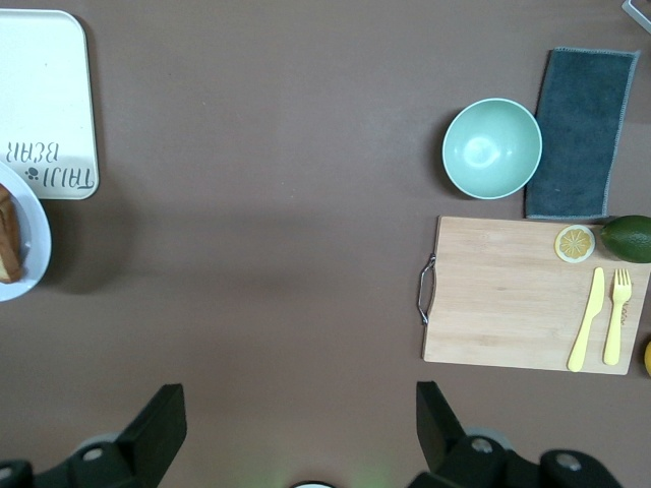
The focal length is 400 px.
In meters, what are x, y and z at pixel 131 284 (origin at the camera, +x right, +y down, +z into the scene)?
(-0.316, 0.062, 0.631)

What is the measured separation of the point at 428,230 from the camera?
0.60 metres

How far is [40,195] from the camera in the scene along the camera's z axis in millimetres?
604

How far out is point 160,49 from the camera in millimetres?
559

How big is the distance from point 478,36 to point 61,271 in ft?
2.39

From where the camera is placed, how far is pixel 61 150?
0.59m

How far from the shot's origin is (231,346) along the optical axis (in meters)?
0.65

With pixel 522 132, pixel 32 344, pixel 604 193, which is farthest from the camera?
pixel 32 344

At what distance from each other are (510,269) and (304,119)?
38.3 cm

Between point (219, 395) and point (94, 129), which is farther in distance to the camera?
point (219, 395)

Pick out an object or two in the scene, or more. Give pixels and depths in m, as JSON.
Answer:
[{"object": "plate", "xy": [32, 254], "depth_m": 0.550}]

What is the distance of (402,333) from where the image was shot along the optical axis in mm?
633

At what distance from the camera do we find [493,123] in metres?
0.55

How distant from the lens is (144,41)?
55.7 centimetres

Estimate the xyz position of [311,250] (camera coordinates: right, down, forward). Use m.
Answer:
(-0.025, 0.008, 0.612)

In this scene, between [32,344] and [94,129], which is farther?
[32,344]

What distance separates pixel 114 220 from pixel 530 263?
645mm

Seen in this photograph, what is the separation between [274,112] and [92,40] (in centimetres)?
28.0
